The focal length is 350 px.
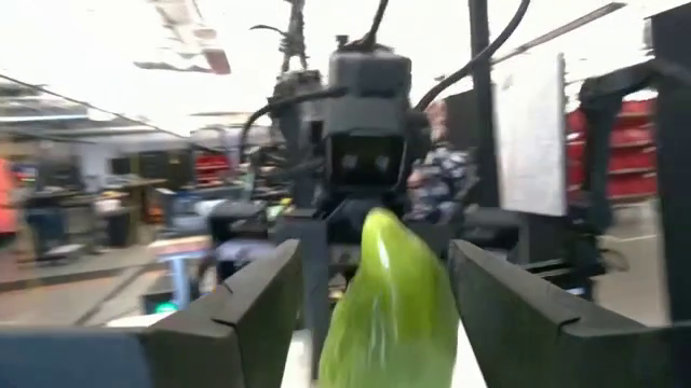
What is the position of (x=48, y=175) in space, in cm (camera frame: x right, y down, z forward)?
(-410.2, -29.8, 473.1)

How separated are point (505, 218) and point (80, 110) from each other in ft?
20.00

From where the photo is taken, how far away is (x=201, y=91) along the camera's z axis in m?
4.83

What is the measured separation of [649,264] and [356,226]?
3.70 metres

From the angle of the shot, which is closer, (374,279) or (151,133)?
(374,279)

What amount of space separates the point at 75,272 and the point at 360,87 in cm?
529.5

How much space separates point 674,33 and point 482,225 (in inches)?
78.01

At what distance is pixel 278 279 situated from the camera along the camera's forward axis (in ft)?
0.26

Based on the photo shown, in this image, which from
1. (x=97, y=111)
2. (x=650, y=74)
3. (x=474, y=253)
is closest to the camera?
(x=474, y=253)

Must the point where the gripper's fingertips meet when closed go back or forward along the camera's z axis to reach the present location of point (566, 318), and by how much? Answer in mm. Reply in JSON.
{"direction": "back", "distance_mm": 50}

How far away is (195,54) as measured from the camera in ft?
13.85

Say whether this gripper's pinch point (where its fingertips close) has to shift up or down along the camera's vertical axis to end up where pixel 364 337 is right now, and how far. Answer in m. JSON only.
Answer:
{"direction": "down", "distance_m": 0.025}

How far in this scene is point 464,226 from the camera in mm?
201

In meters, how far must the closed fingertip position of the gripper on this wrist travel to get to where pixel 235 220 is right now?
0.12

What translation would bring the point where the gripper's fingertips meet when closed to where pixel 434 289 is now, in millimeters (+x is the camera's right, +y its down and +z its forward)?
(17, 10, 0)

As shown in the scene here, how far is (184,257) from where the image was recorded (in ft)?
5.20

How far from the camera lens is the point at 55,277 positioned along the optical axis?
4034 mm

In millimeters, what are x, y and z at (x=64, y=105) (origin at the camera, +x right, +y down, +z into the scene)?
(-3838, -1245, 4679)

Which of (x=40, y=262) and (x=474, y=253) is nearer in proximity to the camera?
(x=474, y=253)

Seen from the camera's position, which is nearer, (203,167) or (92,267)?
(92,267)

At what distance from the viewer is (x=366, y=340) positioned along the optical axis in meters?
0.11

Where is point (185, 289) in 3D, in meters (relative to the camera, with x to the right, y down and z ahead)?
(-0.742, 0.423, 1.588)

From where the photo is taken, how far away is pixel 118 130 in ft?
16.50

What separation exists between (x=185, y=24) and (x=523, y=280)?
452.5 centimetres

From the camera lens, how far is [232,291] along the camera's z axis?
0.07 metres

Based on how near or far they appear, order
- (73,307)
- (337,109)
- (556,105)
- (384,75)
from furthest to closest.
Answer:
1. (73,307)
2. (556,105)
3. (384,75)
4. (337,109)

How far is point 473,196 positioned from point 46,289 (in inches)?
183.63
